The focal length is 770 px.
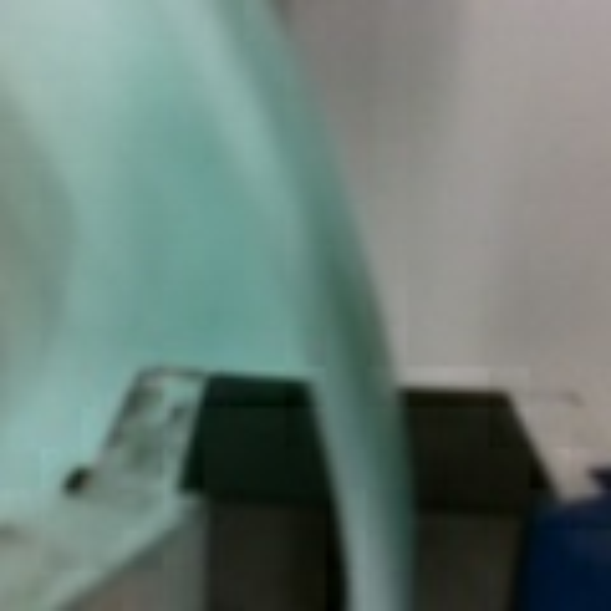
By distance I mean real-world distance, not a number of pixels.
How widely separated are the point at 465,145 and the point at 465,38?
0.99 inches

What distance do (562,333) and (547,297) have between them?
0.036 ft

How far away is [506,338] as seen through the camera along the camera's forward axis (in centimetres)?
19.7

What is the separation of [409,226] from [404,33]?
0.157 feet

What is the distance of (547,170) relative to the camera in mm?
200

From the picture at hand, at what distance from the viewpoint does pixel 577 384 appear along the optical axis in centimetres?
18.7

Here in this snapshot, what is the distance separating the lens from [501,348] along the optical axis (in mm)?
196

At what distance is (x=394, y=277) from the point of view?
0.695ft

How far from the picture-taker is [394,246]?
8.23 inches

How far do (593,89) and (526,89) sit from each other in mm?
16

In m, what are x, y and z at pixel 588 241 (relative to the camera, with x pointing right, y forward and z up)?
(0.069, 0.208, 0.023)

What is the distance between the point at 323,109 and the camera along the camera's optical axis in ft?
0.634

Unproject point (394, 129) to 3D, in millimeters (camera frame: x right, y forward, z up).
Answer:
(16, 195, 50)

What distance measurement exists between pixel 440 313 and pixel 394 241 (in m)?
0.023

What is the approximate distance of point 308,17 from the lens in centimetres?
18.4

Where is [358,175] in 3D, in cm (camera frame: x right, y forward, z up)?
(0.8, 20.1, 4.0)

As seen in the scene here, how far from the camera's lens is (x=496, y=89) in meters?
0.192
